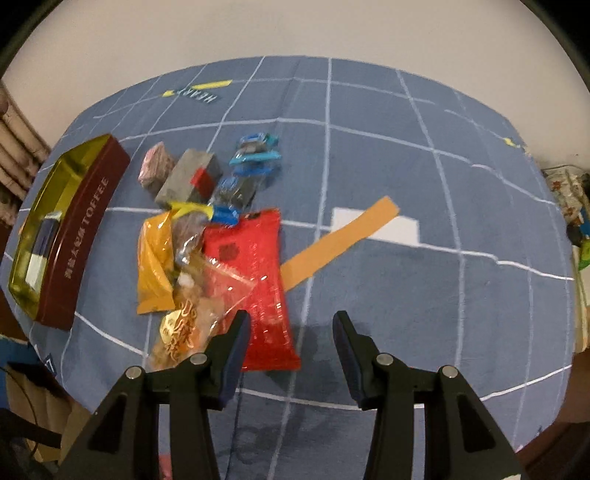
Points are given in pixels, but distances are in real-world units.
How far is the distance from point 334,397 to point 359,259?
0.328 feet

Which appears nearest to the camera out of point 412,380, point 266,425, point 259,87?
point 412,380

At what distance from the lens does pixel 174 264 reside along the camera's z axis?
144 millimetres

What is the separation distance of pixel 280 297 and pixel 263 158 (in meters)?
0.112

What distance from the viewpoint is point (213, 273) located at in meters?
0.146

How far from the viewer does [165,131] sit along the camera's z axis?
0.779 feet

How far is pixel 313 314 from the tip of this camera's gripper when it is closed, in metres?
0.025

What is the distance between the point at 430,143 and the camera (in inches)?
8.11

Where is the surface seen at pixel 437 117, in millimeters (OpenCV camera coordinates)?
(211, -197, 228)

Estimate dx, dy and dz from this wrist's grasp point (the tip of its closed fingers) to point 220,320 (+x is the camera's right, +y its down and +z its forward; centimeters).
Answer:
(-4.4, 0.3, -0.1)

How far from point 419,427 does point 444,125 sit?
0.347 meters

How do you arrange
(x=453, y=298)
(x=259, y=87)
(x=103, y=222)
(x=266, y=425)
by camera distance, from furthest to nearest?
(x=259, y=87), (x=103, y=222), (x=453, y=298), (x=266, y=425)

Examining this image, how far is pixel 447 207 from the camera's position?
0.568ft

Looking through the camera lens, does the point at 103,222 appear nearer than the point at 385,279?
No

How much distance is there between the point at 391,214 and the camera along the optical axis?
172mm

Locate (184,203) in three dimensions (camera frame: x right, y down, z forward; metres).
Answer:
(-0.081, -0.039, 0.157)

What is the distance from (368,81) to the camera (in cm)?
26.0

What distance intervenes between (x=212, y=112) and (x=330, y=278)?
10.08 inches

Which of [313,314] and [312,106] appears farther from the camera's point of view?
[312,106]

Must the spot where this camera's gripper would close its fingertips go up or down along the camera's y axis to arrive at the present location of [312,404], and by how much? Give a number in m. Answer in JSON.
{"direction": "down", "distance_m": 0.063}

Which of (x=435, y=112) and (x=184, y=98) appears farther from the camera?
(x=184, y=98)

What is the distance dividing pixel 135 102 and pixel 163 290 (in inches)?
17.13

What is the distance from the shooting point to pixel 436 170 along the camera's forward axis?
0.624 ft

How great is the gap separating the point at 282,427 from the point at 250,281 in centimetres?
10.4

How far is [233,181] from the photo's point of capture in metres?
0.168

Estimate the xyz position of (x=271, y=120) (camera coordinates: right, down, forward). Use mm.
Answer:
(-22, -153, 224)

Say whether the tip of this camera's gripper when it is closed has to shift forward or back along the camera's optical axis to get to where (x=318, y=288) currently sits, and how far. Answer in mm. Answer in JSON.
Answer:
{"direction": "forward", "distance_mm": 26}
